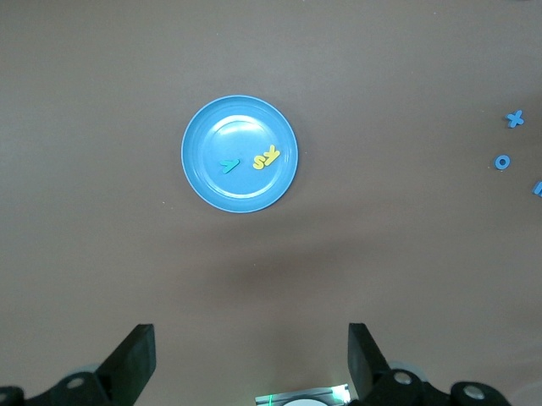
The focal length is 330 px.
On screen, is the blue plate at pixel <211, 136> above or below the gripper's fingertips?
above
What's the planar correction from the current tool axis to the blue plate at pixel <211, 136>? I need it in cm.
left 9.8 cm, up 14.7 cm
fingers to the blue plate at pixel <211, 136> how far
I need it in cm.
roughly 45.0 cm
